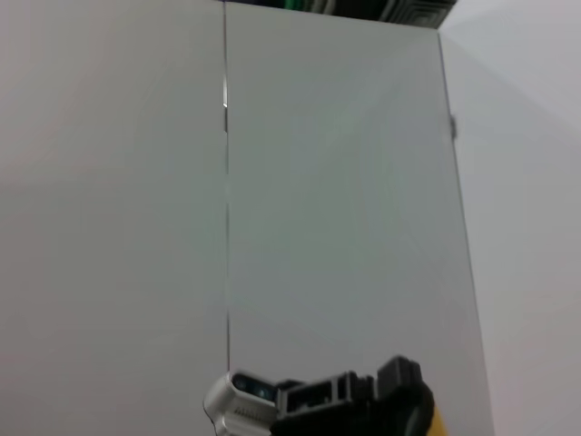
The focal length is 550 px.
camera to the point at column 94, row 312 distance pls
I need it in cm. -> 72.4 cm from the camera.
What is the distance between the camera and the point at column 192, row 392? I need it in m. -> The camera is 0.720 m from the point at column 192, row 392.
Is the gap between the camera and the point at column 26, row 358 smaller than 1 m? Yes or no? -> Yes.
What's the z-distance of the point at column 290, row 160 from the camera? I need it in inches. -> Its depth is about 33.1 in.
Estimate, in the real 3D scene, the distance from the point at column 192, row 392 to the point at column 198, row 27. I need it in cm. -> That's roughly 55.2 cm.
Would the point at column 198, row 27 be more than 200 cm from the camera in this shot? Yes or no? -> No.
